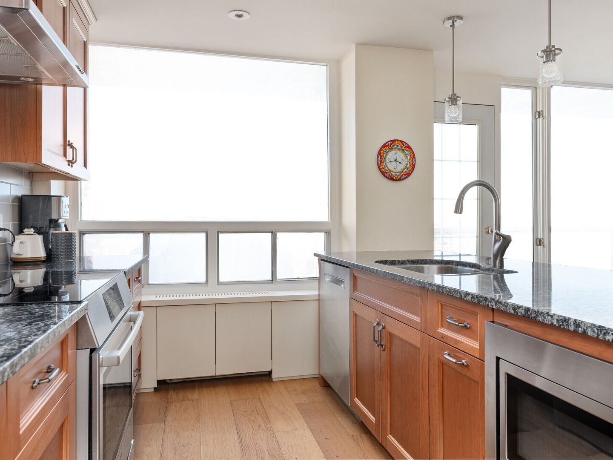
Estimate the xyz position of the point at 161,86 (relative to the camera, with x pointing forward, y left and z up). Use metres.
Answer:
(3.31, 1.04, 1.02)

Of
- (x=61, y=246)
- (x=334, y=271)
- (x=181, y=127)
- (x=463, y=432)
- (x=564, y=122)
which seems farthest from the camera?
(x=564, y=122)

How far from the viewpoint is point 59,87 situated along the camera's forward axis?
2206 millimetres

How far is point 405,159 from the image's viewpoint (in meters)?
3.43

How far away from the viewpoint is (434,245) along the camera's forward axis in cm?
370

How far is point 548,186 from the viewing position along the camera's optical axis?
158 inches

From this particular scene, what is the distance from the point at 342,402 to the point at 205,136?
6.76ft

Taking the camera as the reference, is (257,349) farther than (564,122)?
No

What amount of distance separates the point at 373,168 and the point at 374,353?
1573 mm

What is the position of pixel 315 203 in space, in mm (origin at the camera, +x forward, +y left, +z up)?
(3575, -72, 203)

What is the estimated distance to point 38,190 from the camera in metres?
2.77

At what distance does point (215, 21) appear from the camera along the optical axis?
2.92m

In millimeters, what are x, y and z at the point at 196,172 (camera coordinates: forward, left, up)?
(3355, 799, 415)

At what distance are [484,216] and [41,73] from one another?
3.30 meters

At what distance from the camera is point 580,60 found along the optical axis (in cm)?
361

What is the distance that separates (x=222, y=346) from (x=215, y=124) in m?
1.59

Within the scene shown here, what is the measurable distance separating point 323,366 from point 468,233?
171cm

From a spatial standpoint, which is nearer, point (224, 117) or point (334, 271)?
point (334, 271)

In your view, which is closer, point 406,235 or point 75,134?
point 75,134

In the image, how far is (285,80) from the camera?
11.6ft

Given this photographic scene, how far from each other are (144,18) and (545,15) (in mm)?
2484

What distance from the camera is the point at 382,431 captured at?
2065 millimetres

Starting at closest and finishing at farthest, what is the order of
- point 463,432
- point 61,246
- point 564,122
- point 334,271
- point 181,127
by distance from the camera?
point 463,432 → point 61,246 → point 334,271 → point 181,127 → point 564,122
